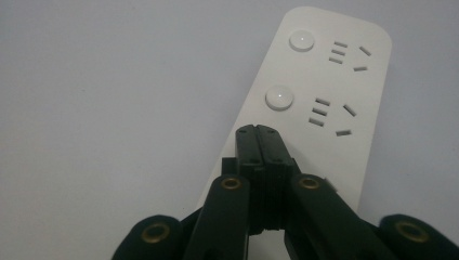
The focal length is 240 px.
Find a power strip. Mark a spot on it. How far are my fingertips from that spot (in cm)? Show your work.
Where the fingertips would meet: pixel (247, 143), depth ≈ 11.2 cm
Power strip: pixel (329, 81), depth ≈ 12.8 cm
Ahead = object depth - fingertip depth = 12.8 - 11.2 = 1.6 cm
Right of the fingertips ≈ 4.6 cm
Down from the fingertips ≈ -3.3 cm
Straight-line distance = √(ahead² + right² + down²) = √(1.6² + 4.6² + (-3.3)²) = 5.9 cm
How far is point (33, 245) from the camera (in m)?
0.129
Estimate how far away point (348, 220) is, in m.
0.052
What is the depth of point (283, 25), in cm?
14.5
